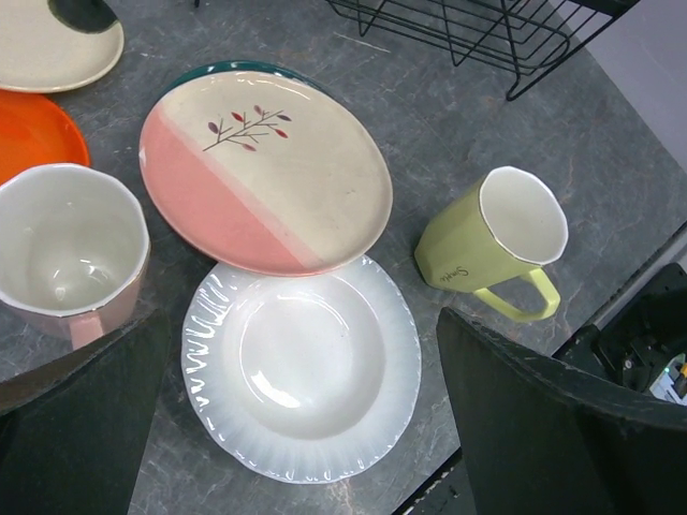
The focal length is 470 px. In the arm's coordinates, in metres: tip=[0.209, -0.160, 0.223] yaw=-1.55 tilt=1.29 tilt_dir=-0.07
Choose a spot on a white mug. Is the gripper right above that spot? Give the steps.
White mug: pixel (59, 235)
Spot straight below the gripper: (222, 386)
Offset right in the image ≈ -0.111 m
Offset up in the image ≈ 0.085 m
Image right, in the arm's axes = (cos(yaw), sin(yaw)) = (cos(-1.55), sin(-1.55)) = (0.021, -1.000)
Image up, in the arm's axes = (-sin(yaw), cos(yaw)) = (1.000, 0.021)
Move = offset right × image right + offset up × image up = -0.111 × (0.021, -1.000) + 0.085 × (1.000, 0.021) = (0.083, 0.113) m
Target = tip + move = (0.209, -0.160) + (0.083, 0.113) = (0.292, -0.047) m
Distance to move = √(0.083² + 0.113²) = 0.140 m
Lined up (within 0.02 m)? 0.140 ≥ 0.02, so no
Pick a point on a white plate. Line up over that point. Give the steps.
White plate: pixel (303, 351)
Spot straight below the gripper: (222, 386)
Offset right in the image ≈ 0.065 m
Offset up in the image ≈ 0.032 m
Image right, in the arm's axes = (cos(yaw), sin(yaw)) = (cos(-1.55), sin(-1.55)) = (0.021, -1.000)
Image up, in the arm's axes = (-sin(yaw), cos(yaw)) = (1.000, 0.021)
Move = offset right × image right + offset up × image up = 0.065 × (0.021, -1.000) + 0.032 × (1.000, 0.021) = (0.033, -0.064) m
Target = tip + move = (0.209, -0.160) + (0.033, -0.064) = (0.242, -0.224) m
Distance to move = √(0.033² + (-0.064)²) = 0.072 m
Lined up before the move (within 0.02 m)? 0.072 ≥ 0.02, so no
